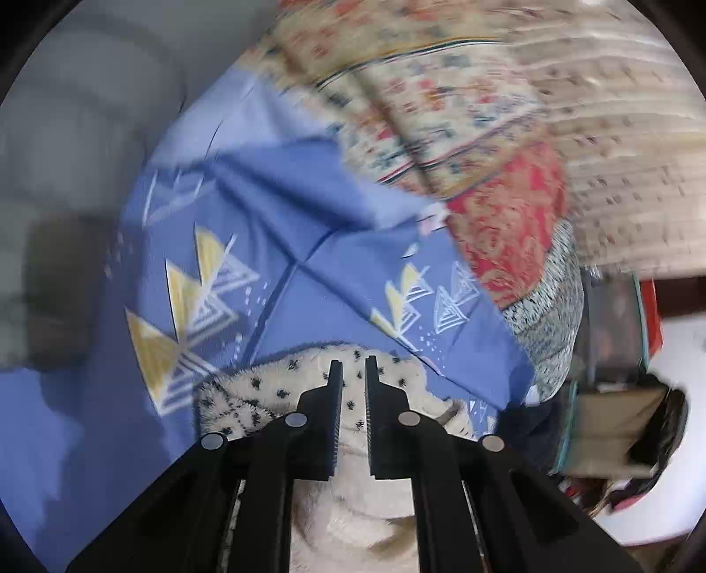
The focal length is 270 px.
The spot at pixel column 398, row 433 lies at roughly 7.7 centimetres from the camera.
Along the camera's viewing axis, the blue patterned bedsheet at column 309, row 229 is 23.2 centimetres out.
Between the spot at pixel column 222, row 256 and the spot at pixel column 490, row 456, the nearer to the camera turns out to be the spot at pixel column 490, row 456.
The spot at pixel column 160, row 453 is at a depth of 13.6 centimetres.
